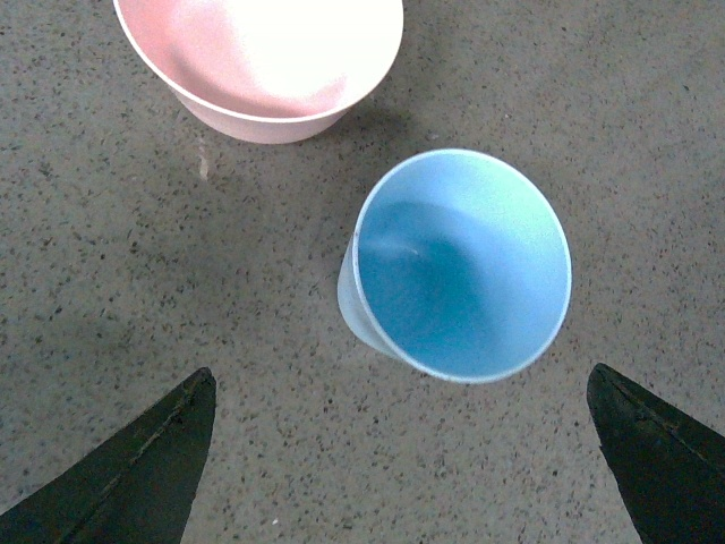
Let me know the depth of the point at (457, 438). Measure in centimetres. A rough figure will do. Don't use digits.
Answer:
Twenty-two centimetres.
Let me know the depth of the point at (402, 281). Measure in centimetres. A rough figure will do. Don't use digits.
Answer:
Twenty-two centimetres.
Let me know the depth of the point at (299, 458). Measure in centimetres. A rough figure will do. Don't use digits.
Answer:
Twenty centimetres.
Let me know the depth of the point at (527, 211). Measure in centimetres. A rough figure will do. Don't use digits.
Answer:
Sixteen centimetres.
